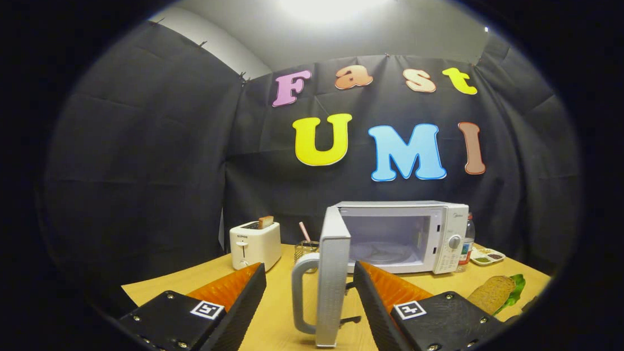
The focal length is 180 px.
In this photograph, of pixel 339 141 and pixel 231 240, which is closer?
pixel 231 240

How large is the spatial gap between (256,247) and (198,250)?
0.613m

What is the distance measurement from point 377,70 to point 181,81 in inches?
44.94

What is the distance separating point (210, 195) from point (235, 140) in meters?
0.414

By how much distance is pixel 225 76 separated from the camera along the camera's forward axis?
1046 millimetres

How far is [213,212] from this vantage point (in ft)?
3.076

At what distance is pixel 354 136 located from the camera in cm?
84.1

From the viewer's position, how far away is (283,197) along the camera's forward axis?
0.914 meters

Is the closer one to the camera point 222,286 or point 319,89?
point 222,286

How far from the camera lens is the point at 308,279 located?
17.77 inches

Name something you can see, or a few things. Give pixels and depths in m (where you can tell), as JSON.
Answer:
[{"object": "small wire holder", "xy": [306, 248]}, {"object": "green lettuce leaf", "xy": [518, 286]}, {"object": "white boxy microwave", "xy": [403, 236], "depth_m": 0.629}, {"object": "light wooden table", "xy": [280, 342]}, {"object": "curved pale handle", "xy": [298, 295]}, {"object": "white toaster", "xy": [255, 244], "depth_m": 0.484}]

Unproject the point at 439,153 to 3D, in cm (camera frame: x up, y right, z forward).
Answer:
(13.0, 57.2, 68.6)

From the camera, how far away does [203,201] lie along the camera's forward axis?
88.8 centimetres

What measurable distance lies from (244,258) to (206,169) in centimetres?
68.0

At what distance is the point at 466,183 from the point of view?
2.068 ft

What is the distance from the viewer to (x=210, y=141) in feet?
3.123

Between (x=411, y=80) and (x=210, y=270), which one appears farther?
(x=411, y=80)

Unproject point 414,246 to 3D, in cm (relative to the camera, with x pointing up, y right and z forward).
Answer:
(-27.0, 35.8, 51.8)
